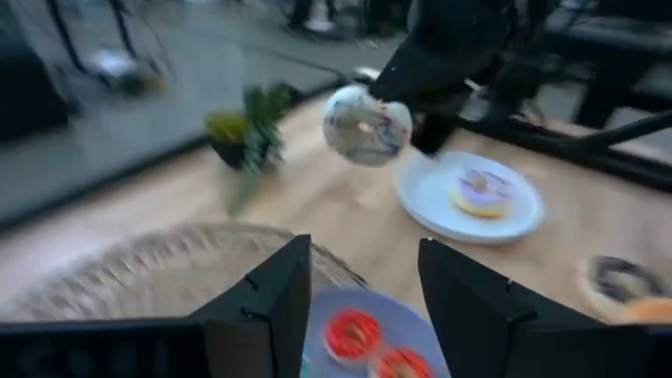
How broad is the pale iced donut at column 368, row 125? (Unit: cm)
5 cm
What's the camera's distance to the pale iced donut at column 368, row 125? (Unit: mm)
181 mm
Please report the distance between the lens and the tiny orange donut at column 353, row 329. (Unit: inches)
12 in
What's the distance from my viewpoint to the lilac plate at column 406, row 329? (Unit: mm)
305 mm
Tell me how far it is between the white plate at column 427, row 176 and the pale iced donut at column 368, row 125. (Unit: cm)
38 cm
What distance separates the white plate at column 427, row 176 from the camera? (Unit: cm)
54 cm
